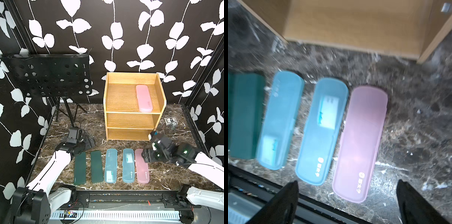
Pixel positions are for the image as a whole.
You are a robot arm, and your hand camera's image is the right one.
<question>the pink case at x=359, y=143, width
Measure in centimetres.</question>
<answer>The pink case at x=359, y=143 measures 8.2 cm across.</answer>
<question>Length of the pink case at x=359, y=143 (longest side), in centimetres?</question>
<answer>From one end to the other, the pink case at x=359, y=143 is roughly 22.5 cm.</answer>
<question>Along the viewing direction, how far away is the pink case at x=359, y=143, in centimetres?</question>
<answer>The pink case at x=359, y=143 appears at a camera distance of 26.9 cm.</answer>
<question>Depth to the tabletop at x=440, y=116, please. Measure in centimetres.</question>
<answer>The distance between the lens and the tabletop at x=440, y=116 is 23.8 cm.</answer>
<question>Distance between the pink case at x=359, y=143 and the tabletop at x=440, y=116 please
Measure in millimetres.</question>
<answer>A string stretched from the pink case at x=359, y=143 to the tabletop at x=440, y=116 would measure 162 mm.</answer>
